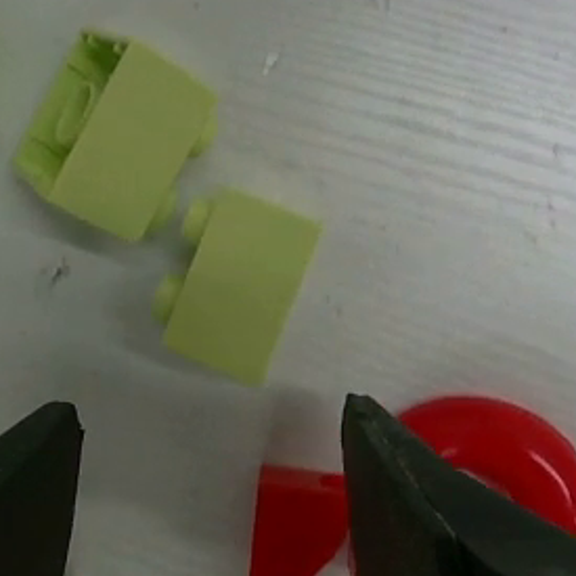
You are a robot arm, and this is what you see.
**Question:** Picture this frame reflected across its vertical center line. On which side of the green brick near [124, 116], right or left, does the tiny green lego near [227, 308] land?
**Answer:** left

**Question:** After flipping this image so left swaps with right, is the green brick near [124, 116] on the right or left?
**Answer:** right

